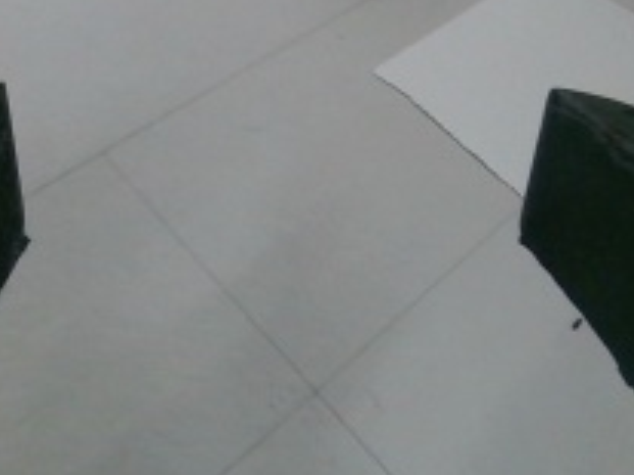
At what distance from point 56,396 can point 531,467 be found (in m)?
0.112

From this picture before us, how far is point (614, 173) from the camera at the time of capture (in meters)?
0.089

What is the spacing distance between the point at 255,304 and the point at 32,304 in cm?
5.7

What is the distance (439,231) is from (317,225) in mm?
35

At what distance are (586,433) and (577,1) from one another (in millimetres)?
166

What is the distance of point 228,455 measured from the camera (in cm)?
15.4

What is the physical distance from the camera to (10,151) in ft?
0.307

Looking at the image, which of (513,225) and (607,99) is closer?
(607,99)

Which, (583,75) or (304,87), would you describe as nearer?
(304,87)

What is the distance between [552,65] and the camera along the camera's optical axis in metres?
0.240

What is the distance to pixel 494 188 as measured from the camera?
0.207 metres

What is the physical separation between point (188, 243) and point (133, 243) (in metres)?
0.015

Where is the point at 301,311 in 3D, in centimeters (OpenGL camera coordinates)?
(-0.5, -1.9, -17.5)

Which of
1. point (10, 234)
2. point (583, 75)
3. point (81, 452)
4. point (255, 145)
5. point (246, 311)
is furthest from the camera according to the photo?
point (583, 75)

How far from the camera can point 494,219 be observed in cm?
20.1

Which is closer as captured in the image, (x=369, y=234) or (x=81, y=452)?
(x=81, y=452)

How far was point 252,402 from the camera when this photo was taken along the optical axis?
0.527 ft

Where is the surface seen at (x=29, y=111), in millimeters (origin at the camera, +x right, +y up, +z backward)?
(-88, 38, -192)

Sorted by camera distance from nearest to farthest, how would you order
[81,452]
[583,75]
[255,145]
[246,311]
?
[81,452]
[246,311]
[255,145]
[583,75]

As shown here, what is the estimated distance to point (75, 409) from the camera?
0.152 metres

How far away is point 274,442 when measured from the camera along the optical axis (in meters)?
0.157

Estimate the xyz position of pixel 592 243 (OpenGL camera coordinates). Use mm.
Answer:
(36, -1, -93)

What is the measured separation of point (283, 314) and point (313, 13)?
4.60 inches
